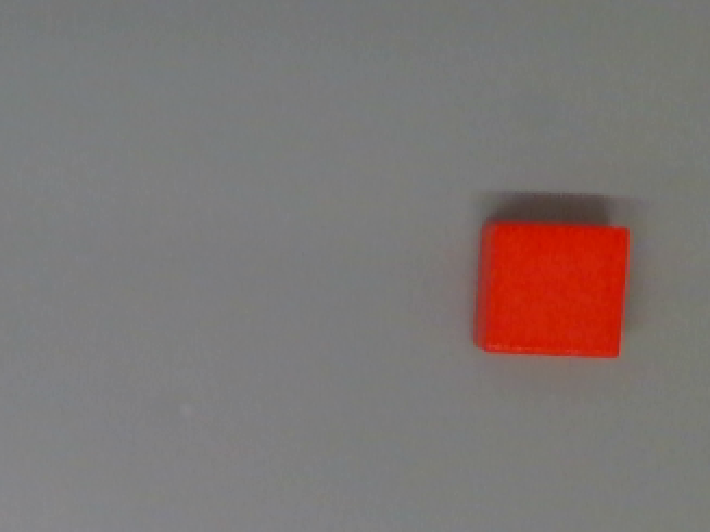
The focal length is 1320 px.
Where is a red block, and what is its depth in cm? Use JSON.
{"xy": [550, 274], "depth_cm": 44.5}
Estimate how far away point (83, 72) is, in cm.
46.5
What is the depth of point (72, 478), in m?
0.472
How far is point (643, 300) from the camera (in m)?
0.464
